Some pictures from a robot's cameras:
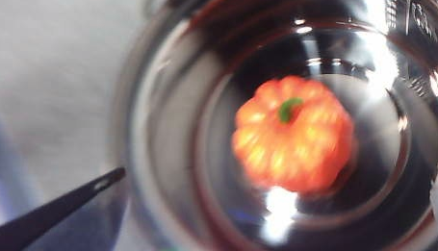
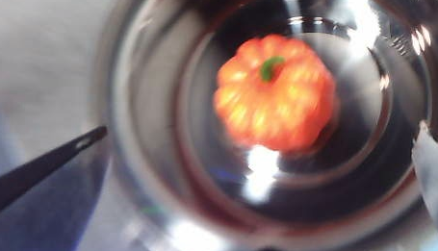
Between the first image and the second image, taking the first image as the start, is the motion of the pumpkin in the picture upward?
yes
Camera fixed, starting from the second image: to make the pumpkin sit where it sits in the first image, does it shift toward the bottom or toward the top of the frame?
toward the bottom
